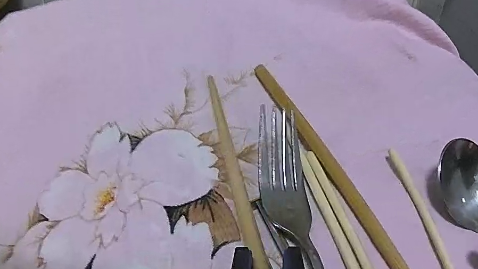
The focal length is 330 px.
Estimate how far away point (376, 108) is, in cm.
19.6
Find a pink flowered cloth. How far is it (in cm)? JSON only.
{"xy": [165, 39], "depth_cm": 23.5}
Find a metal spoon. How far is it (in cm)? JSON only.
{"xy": [467, 182], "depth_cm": 13.8}
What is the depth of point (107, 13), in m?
0.264
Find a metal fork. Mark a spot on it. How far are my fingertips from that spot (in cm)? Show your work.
Where the fingertips would meet: pixel (262, 259), depth ≈ 13.1 cm
Metal fork: pixel (285, 182), depth ≈ 16.1 cm
Ahead = object depth - fingertip depth = 16.1 - 13.1 = 3.0 cm
Right of the fingertips ≈ 1.1 cm
Down from the fingertips ≈ -3.1 cm
Straight-line distance = sqrt(ahead^2 + right^2 + down^2) = sqrt(3.0^2 + 1.1^2 + (-3.1)^2) = 4.5 cm
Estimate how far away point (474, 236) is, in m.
0.141
